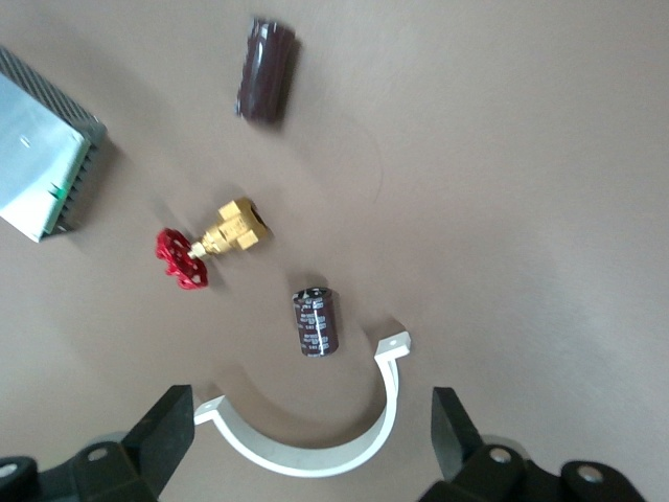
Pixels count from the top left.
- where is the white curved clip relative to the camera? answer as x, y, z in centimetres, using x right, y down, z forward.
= (-3.0, 17.9, 34.9)
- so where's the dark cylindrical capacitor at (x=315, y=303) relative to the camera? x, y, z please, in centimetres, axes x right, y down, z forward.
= (-1.6, 3.5, 29.6)
